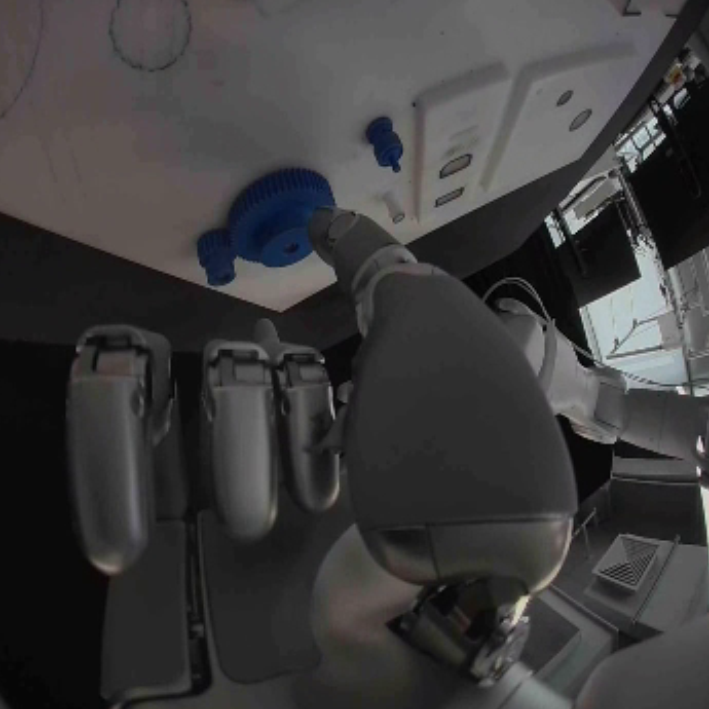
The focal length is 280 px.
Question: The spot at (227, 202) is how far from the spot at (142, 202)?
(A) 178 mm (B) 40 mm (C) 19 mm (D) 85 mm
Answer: B

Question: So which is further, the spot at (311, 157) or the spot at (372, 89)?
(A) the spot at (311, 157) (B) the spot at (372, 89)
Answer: A

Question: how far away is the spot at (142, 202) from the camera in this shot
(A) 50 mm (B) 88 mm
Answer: B

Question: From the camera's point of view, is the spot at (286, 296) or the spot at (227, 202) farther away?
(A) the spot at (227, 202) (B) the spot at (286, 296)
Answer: B

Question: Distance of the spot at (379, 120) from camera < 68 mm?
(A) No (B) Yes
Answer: A

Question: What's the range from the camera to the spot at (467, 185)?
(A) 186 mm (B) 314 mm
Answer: A

